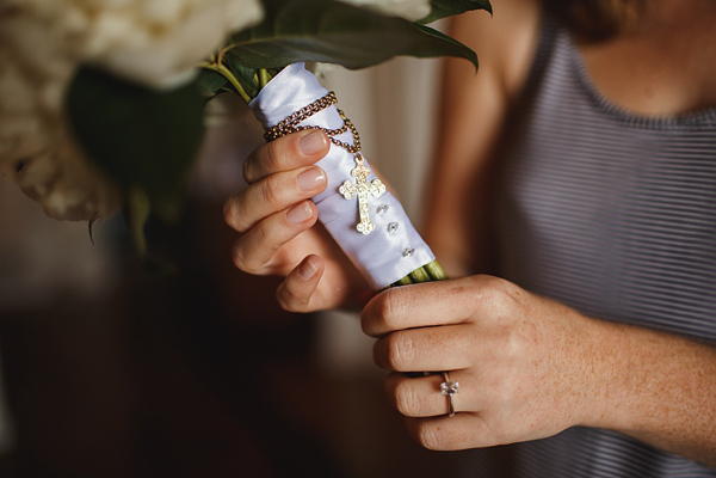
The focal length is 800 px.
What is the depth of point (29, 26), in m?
0.249
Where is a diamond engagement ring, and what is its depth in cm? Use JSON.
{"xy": [449, 392], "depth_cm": 36.2}
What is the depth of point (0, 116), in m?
0.265
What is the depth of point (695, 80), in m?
0.482
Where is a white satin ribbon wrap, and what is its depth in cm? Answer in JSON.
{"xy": [338, 166], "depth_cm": 36.3}
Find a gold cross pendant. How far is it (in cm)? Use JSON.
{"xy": [362, 192], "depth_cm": 36.1}
